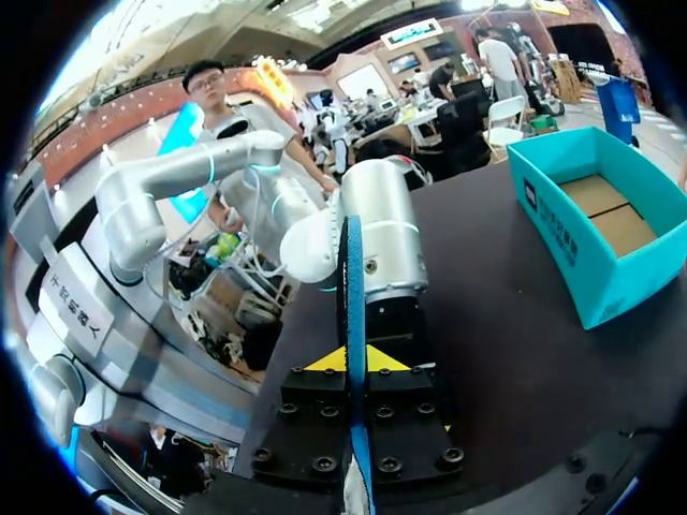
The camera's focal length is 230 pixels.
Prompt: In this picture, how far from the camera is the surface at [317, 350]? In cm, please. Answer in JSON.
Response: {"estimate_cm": 45.2}

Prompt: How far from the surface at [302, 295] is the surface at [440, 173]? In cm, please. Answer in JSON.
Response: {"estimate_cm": 132.9}

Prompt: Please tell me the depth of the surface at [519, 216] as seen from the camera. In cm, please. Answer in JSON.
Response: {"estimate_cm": 39.8}

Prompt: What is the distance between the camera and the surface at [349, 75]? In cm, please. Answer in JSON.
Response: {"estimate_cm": 478.3}

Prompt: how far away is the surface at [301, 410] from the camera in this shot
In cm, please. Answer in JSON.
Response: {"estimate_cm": 6.9}

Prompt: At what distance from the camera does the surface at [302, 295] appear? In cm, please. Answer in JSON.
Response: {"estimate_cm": 63.6}

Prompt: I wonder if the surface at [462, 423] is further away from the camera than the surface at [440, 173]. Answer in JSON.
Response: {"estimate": false}

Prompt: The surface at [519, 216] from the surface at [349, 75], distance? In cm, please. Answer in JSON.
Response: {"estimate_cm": 687.6}

